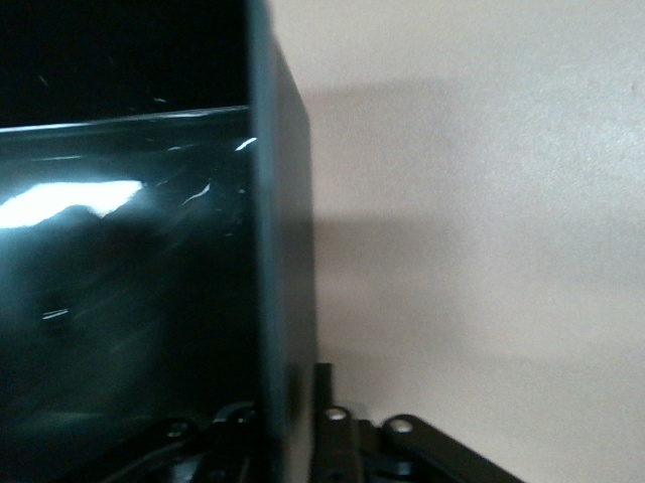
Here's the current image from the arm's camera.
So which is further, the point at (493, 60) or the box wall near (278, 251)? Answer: point at (493, 60)
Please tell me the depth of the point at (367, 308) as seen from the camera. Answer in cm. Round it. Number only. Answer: 19
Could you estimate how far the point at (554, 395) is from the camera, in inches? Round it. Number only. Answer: 7
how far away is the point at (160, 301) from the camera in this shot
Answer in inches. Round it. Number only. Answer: 8
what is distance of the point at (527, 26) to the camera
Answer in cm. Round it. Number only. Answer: 16
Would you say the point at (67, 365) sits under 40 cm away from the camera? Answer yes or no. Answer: yes
